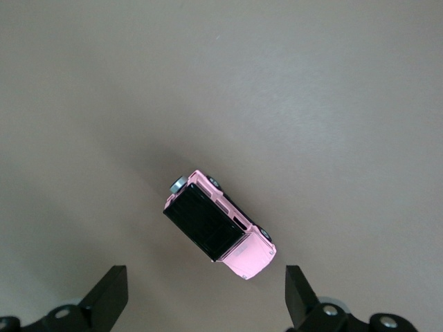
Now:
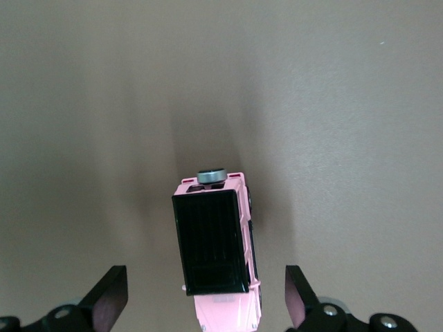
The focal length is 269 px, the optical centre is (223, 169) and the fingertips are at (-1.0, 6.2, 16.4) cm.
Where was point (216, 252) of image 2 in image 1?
[210, 224]
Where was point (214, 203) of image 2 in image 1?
[187, 197]
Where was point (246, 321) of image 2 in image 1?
[264, 253]
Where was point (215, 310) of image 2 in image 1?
[242, 260]
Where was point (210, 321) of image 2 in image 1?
[245, 270]
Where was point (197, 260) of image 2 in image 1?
[203, 237]
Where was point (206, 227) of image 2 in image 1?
[194, 214]
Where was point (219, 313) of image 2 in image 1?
[246, 261]
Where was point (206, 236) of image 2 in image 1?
[198, 219]
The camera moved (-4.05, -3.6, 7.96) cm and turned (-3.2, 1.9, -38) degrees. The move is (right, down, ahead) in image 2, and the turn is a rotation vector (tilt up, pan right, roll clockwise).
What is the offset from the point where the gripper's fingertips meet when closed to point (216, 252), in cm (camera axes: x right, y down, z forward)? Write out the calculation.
Match in image 1: (210, 224)
Lens distortion: small
Without the rotation = (210, 224) rotated by (3.2, -1.9, 38) degrees = (176, 187)
Shift in y = 187 − 252 = -65 px
Pixels from centre = 187 − 169 = 18 px
Depth = (focal length × move down − pixels from centre × move ahead) / shift = (269 × (-3.6) − 18 × 7.96) / (-65) = (-968.4 − 143.28) / (-65) = -1111.68 / (-65) = 17.1 cm
Right of the camera = (x − centre x) × depth / focal length = (216 − 223) × 17.1 / 269 = -0.4 cm
Down from the camera = (y − centre y) × depth / focal length = (252 − 169) × 17.1 / 269 = 5.3 cm
Offset = (right, down, depth) − fingertips = (-0.4, 5.3, 17.1) − (-1.0, 6.2, 16.4) = (0.6, -0.9, 0.7) cm
Is that point where the fingertips would close? maybe
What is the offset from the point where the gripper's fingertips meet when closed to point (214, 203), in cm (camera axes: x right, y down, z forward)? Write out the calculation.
Match in image 1: (187, 197)
Lens distortion: small
Without the rotation = (187, 197) rotated by (3.2, -1.9, 38) degrees = (174, 152)
Shift in y = 152 − 203 = -51 px
Pixels from centre = 152 − 169 = -17 px
Depth = (focal length × move down − pixels from centre × move ahead) / shift = (269 × (-3.6) − (-17) × 7.96) / (-51) = (-968.4 − (-135.32)) / (-51) = -833.08 / (-51) = 16.3 cm
Right of the camera = (x − centre x) × depth / focal length = (214 − 223) × 16.3 / 269 = -0.5 cm
Down from the camera = (y − centre y) × depth / focal length = (203 − 169) × 16.3 / 269 = 2.1 cm
Offset = (right, down, depth) − fingertips = (-0.5, 2.1, 16.3) − (-1.0, 6.2, 16.4) = (0.5, -4.1, -0.1) cm
Is that point where the fingertips would close? no
